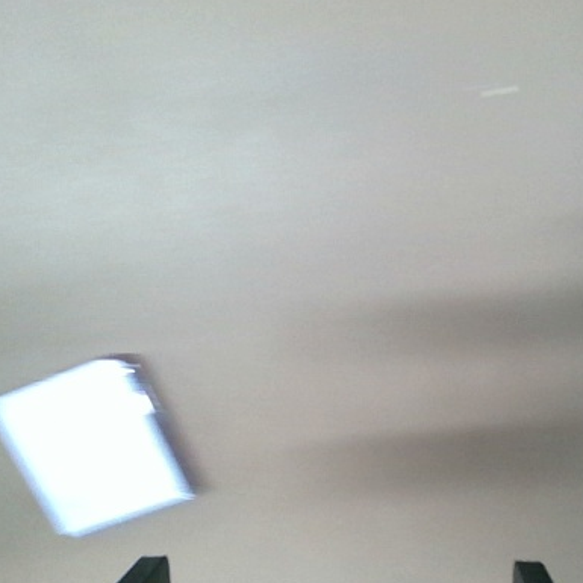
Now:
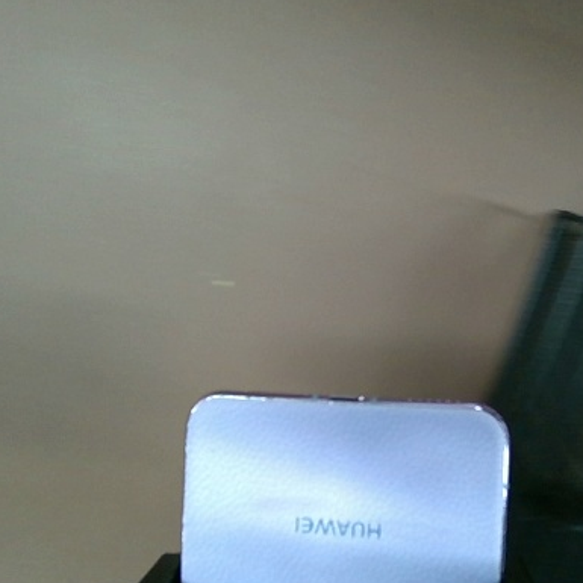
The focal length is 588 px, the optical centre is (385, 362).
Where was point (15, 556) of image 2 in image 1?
[360, 486]
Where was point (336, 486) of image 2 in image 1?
out of view
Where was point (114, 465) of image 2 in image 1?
[435, 350]
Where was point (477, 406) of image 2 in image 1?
moved
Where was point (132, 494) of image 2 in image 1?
[463, 376]
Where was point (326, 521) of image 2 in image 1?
out of view
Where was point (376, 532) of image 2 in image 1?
out of view
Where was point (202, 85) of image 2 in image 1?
out of view
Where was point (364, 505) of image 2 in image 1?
out of view
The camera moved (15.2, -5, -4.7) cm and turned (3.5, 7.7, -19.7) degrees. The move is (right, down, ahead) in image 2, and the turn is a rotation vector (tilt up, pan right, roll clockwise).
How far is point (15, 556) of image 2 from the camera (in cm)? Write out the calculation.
Match in image 1: (360, 486)
Lens distortion: small
With the camera's turn undone = (360, 486) rotated by (-3.5, -7.7, 19.7) degrees = (232, 496)
Disparity in x = 232 - 15 = 217 px
Pixels from centre = 232 - 385 = -153 px
Depth = (focal length * move right - pixels from centre * move ahead) / disparity = (588 * 15.2 - (-153) * (-4.7)) / 217 = (8937.6 - 719.1) / 217 = 8218.5 / 217 = 37.9 cm
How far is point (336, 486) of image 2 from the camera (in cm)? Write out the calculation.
Match in image 1: out of view, so can't triangulate
Depth by eye: about 14.0 cm
